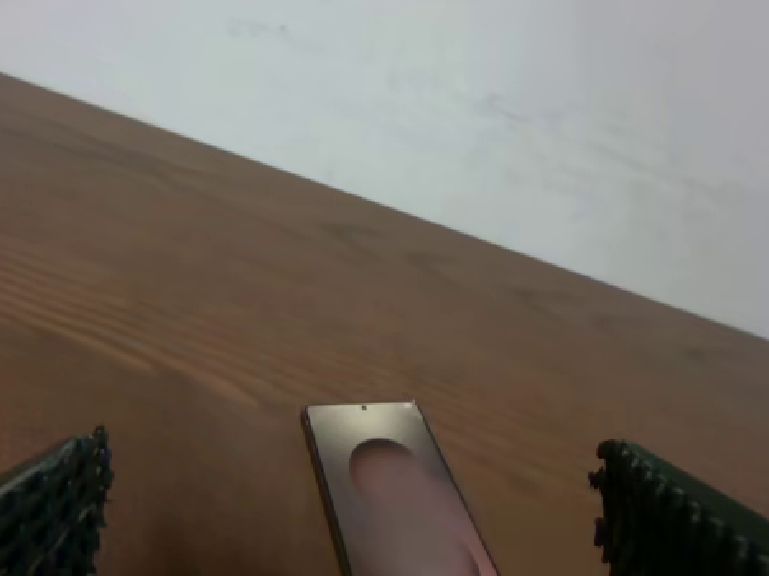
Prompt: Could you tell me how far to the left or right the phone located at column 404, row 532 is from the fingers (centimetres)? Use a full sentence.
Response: The lateral offset of the phone from the gripper fingertips is 1.9 cm to the right.

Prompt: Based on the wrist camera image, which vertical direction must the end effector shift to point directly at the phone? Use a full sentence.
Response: To point straight at the phone, the robot's hand shifts in its camera picture down.

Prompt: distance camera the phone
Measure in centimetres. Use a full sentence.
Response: The range from the camera to the phone is 26.5 cm.

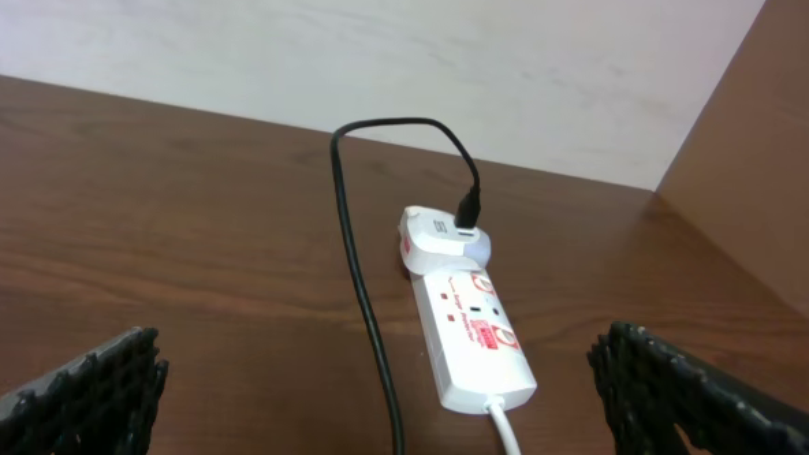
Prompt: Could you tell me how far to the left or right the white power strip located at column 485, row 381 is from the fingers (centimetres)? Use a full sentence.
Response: The lateral offset of the white power strip from the gripper fingertips is 7.4 cm to the right.

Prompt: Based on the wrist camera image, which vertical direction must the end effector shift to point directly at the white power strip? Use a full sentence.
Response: To point straight at the white power strip, the robot's hand shifts in its camera picture down.

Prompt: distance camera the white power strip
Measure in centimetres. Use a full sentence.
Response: The range from the camera to the white power strip is 28.2 cm.

